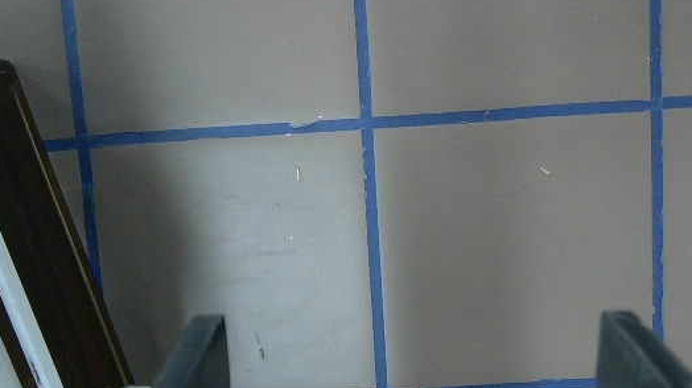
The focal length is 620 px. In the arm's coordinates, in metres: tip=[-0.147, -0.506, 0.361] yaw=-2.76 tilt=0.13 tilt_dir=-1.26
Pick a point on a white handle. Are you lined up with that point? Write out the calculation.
White handle: at (46, 380)
Going straight down, the gripper lands at: (387, 194)
Error right in the picture ≈ -0.204 m
Error up in the picture ≈ -0.092 m
Picture right, in the arm's axes = (cos(yaw), sin(yaw)) = (cos(-2.76), sin(-2.76)) = (-0.928, -0.372)
Picture up, in the arm's axes = (-sin(yaw), cos(yaw)) = (0.372, -0.928)
Move = error right · picture right + error up · picture up = -0.204 · (-0.928, -0.372) + (-0.092) · (0.372, -0.928) = (0.155, 0.161) m
Goal = tip + move = (-0.147, -0.506) + (0.155, 0.161) = (0.008, -0.345) m
Length of the move = √(0.155² + 0.161²) = 0.223 m
Lined up (within 0.02 m)? 0.223 ≥ 0.02, so no
